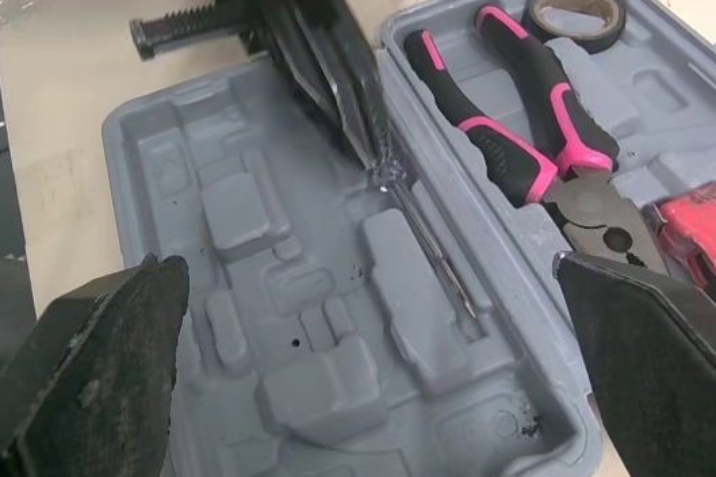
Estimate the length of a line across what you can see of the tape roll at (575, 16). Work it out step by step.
Actual size ≈ 4.3 cm
Edges: (527, 4), (623, 28)
Size in pixels = √((623 - 527)² + (28 - 4)²) = 99 px
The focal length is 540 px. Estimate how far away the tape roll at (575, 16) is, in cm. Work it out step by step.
Depth = focal length × actual size / size in pixels = 540 × 4.3 / 99 = 23.5 cm
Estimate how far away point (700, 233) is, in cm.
16.9
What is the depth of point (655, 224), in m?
0.181
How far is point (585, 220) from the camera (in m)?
0.181
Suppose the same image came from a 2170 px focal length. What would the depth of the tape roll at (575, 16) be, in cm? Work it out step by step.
Depth = focal length × actual size / size in pixels = 2170 × 4.3 / 99 = 94.3 cm
